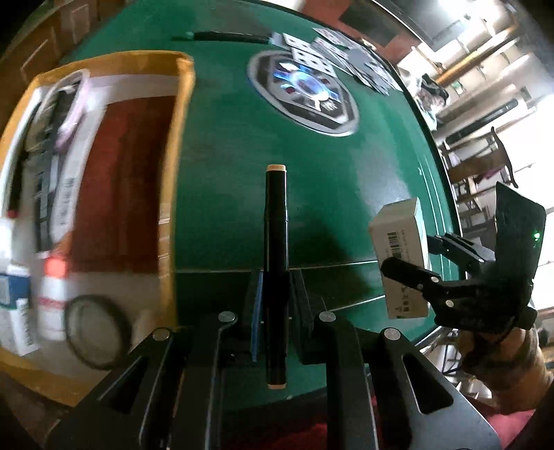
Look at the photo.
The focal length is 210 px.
I'd like to know which is nearer the camera: the point at (259, 410) or the point at (424, 87). Use a full sentence. -> Measured from the camera, the closer of the point at (259, 410) and the point at (424, 87) is the point at (259, 410).
How do the point at (222, 183) and the point at (320, 139) compare, which is closer to the camera? Use a full sentence. -> Of the point at (222, 183) and the point at (320, 139), the camera is closer to the point at (222, 183).
The point at (309, 65) and the point at (194, 234): which is further from the camera? Use a full sentence. -> Ranking the point at (309, 65) and the point at (194, 234) by depth, the farther comes out as the point at (309, 65).
is the point at (317, 97) closer than 60cm to the camera
Write 1 for yes and 0 for no. -> 1
